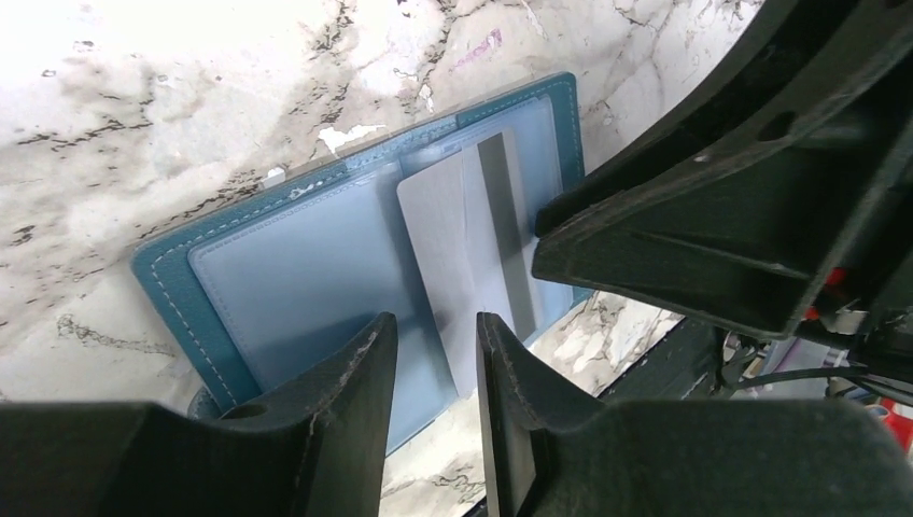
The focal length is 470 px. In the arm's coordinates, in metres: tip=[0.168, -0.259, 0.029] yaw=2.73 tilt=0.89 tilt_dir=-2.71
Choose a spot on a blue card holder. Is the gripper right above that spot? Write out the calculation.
Blue card holder: pixel (166, 257)
Spot straight below the gripper: (418, 313)
Offset right in the picture ≈ -0.070 m
Offset up in the picture ≈ 0.030 m
Picture right, in the arm's axes = (cos(yaw), sin(yaw)) = (cos(2.73), sin(2.73)) = (-0.916, 0.400)
Picture up, in the arm's axes = (-sin(yaw), cos(yaw)) = (-0.400, -0.916)
Move = offset right × picture right + offset up × picture up = -0.070 × (-0.916, 0.400) + 0.030 × (-0.400, -0.916) = (0.052, -0.055) m
Target = tip + move = (0.168, -0.259) + (0.052, -0.055) = (0.220, -0.314) m
Distance to move = √(0.052² + (-0.055)²) = 0.076 m
Lined up (within 0.02 m)? 0.076 ≥ 0.02, so no
